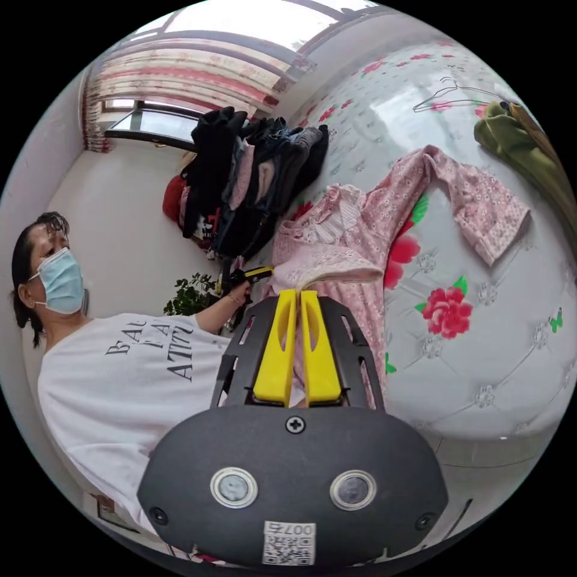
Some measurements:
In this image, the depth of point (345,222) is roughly 369 millimetres.
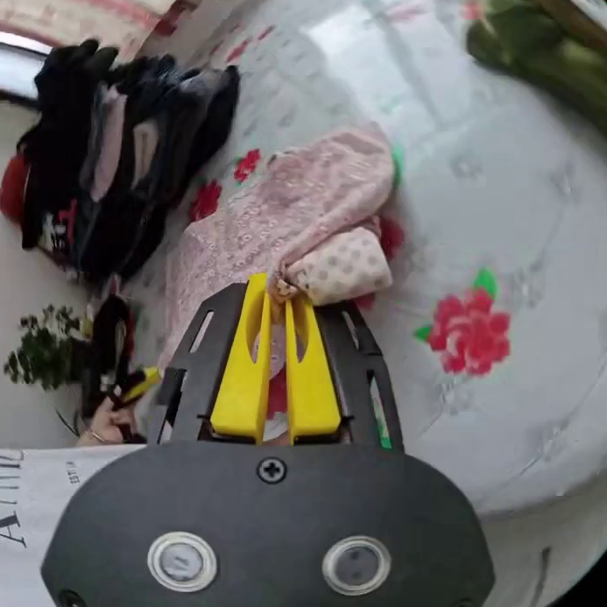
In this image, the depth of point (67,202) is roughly 403 millimetres.
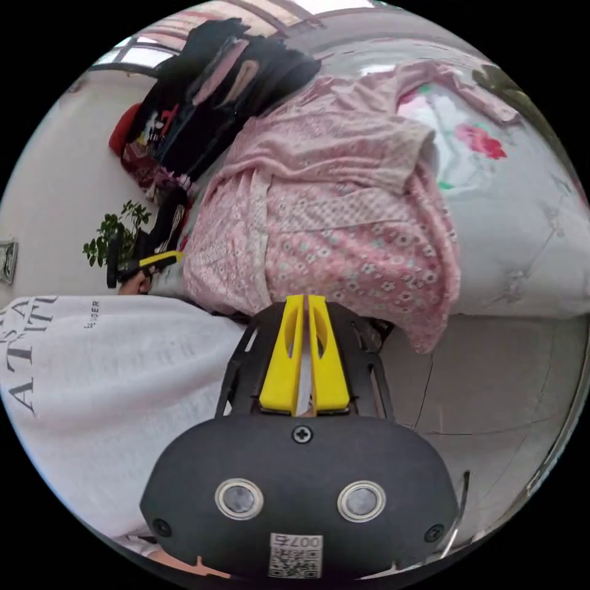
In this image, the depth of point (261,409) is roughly 60 millimetres.
